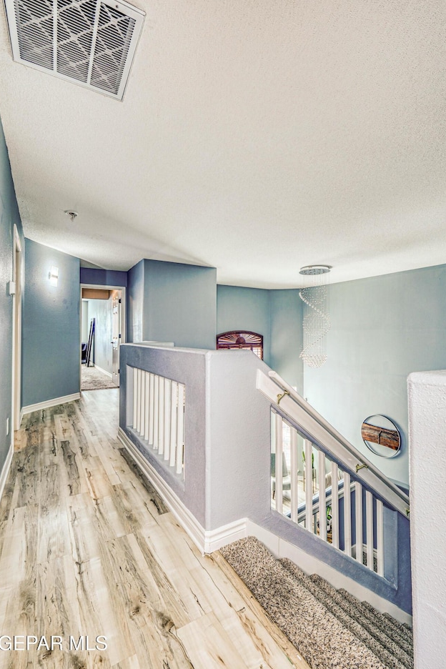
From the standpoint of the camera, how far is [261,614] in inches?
47.1

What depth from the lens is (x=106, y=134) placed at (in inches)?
76.8

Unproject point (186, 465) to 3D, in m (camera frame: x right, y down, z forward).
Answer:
(-0.20, 0.72, 1.73)

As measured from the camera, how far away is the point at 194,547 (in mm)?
1586

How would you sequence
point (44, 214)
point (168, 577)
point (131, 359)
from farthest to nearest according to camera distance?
1. point (44, 214)
2. point (131, 359)
3. point (168, 577)

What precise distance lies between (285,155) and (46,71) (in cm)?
141

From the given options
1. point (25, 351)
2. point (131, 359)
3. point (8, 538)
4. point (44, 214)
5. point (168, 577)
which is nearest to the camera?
point (168, 577)

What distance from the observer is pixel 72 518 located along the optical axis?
1846mm

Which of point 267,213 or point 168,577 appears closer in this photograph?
point 168,577

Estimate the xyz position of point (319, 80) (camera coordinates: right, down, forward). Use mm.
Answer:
(459, -1214, 1487)

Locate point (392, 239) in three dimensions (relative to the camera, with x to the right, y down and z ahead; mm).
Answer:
(2039, -1154, 3770)

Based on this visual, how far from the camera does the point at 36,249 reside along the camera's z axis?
14.5 feet

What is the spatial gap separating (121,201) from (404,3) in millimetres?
2439

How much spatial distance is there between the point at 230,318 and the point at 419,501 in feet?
23.9

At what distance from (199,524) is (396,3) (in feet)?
7.65

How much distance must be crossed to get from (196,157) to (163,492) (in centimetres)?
227

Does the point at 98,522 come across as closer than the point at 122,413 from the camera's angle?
Yes

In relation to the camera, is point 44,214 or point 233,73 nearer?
point 233,73

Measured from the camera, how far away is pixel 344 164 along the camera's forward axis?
7.20ft

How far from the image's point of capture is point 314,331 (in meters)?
7.67

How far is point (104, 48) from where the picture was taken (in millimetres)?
1359

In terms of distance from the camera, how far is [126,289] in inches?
247

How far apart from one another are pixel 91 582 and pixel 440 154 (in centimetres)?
309
